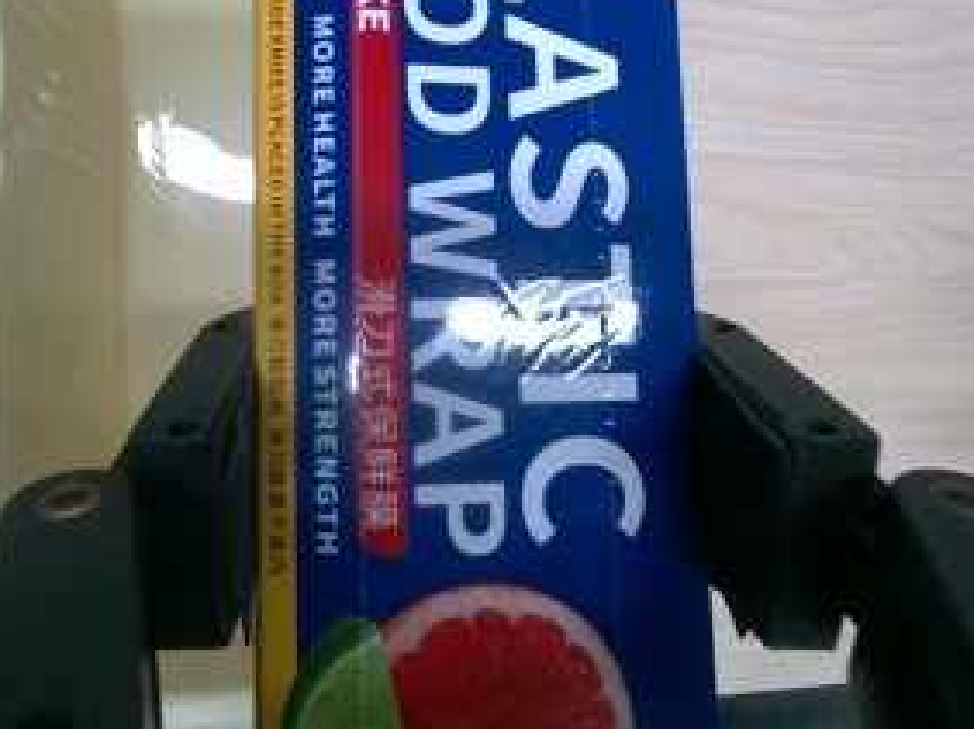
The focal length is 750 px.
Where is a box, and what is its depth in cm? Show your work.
Location: (485, 589)
Edge pixels: (260, 316), (692, 312)
Size in pixels = √((692 − 260)² + (316 − 312)²) = 432 px
Real size ≈ 5.2 cm
Depth = focal length × real size / size in pixels = 750 × 5.2 / 432 = 9.0 cm
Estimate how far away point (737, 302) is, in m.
0.395
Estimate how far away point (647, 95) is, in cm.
9.4
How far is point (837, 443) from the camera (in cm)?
7.0
